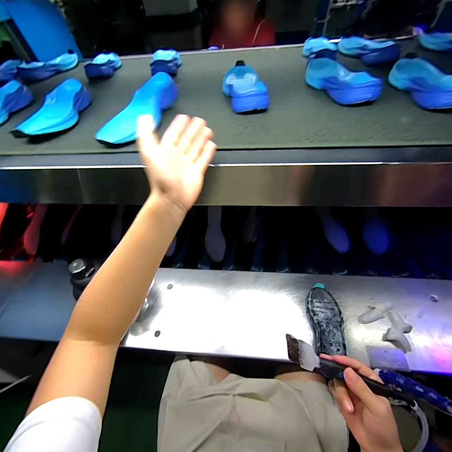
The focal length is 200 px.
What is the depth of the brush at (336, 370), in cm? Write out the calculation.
Opposite edges: (286, 342), (413, 406)
Actual span across the line of sight: about 19.6 cm
Span in the image = sqrt((413 - 286)^2 + (406 - 342)^2) = 142 px
Distance = focal length * actual span / span in the image = 200 * 19.6 / 142 = 27.6 cm
